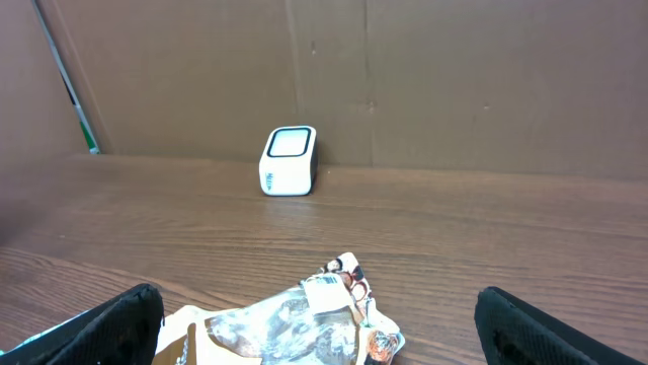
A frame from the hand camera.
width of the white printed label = 37 mm
